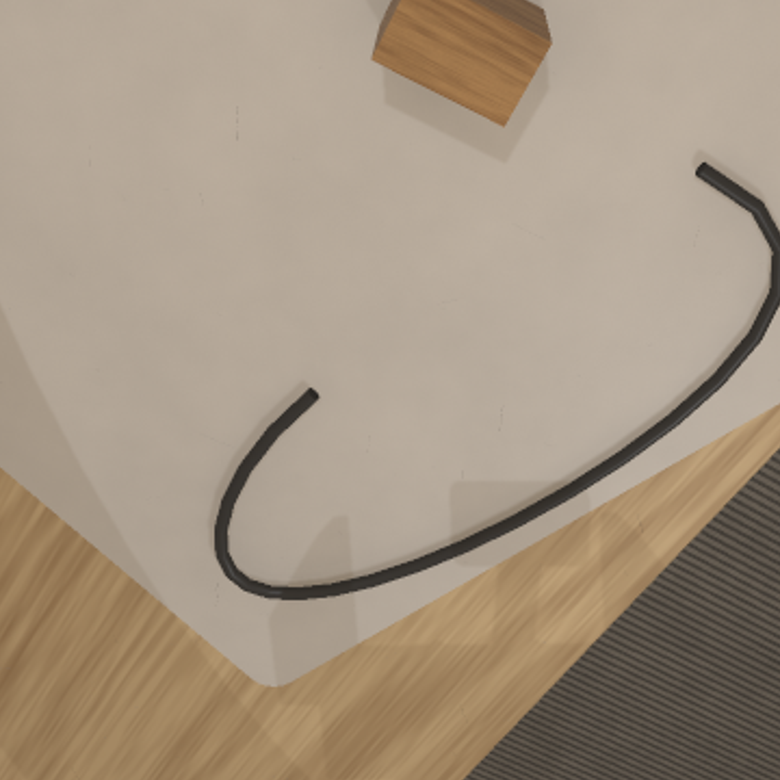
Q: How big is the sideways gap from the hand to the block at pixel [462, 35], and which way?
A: 1.2 cm to the right
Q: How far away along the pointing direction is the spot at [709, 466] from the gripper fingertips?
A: 31.6 cm
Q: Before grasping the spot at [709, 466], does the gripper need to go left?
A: No
